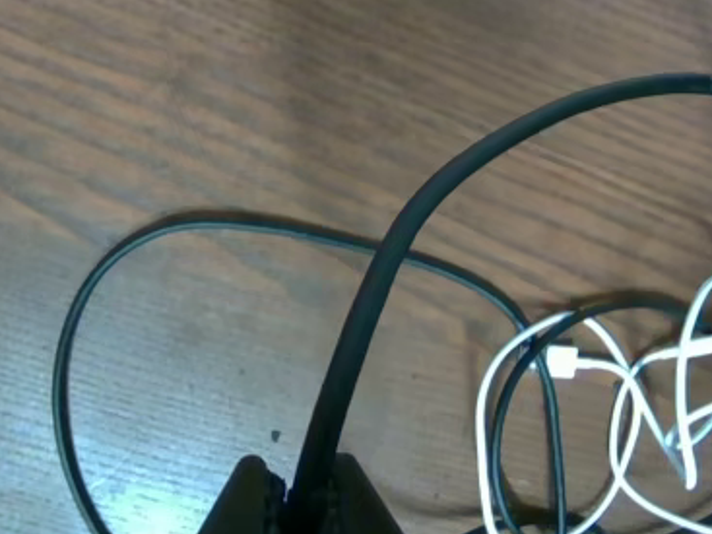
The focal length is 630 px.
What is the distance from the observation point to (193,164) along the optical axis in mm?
249

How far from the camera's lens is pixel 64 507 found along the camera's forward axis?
0.817ft

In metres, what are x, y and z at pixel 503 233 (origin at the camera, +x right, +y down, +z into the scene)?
(0.063, -0.014, 0.282)

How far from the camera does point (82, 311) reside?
244mm

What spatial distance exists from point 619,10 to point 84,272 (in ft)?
0.834

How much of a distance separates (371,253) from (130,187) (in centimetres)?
10.2

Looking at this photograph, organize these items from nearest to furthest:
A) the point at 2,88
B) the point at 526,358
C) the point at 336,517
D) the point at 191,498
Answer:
the point at 336,517
the point at 2,88
the point at 191,498
the point at 526,358

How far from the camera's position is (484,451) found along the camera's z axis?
0.285 m

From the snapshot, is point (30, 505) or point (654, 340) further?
point (654, 340)

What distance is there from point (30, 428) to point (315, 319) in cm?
12.5

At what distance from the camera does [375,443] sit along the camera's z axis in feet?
0.910

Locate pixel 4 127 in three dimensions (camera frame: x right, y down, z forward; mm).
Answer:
(-136, -54, 232)

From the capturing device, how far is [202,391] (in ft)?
0.847

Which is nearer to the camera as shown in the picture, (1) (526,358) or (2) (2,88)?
(2) (2,88)

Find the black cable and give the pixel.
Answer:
(377, 288)

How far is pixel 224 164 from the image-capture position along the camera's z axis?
0.828 ft

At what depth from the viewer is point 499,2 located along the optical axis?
0.273m

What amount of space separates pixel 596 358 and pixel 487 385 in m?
0.054
